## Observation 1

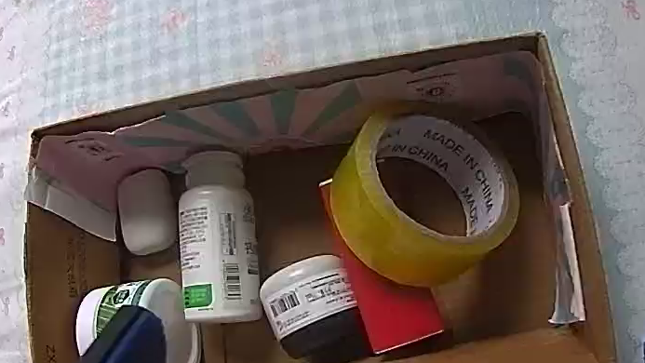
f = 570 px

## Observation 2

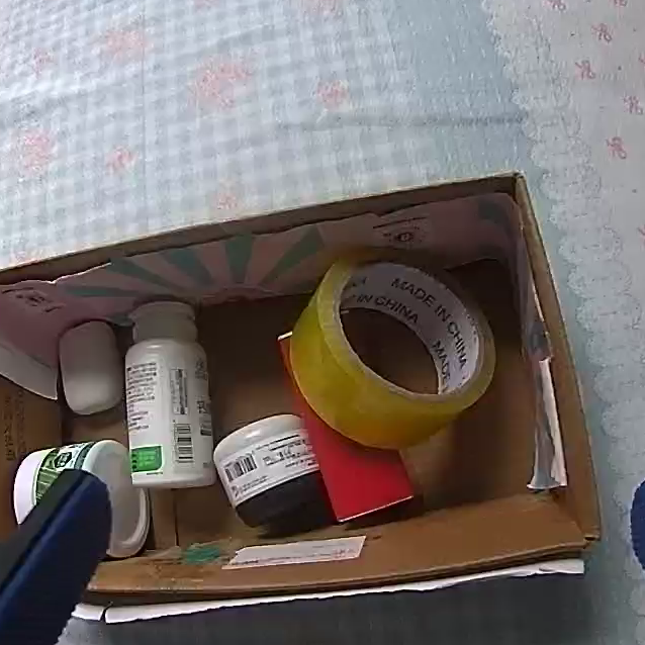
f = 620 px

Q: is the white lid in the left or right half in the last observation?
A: Left
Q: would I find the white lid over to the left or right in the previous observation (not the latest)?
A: Left
